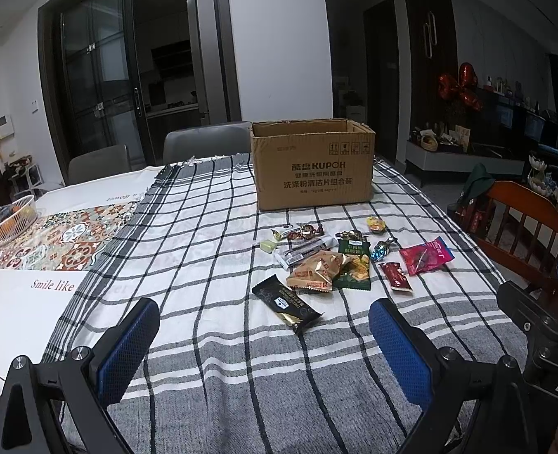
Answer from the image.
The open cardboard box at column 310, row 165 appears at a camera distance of 45.4 centimeters.
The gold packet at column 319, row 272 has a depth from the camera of 30.4 centimeters.
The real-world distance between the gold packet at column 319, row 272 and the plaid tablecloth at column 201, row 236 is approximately 23.8 centimeters.
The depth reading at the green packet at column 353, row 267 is 33.5 centimeters.
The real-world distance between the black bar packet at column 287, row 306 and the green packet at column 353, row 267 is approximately 10.9 centimeters.
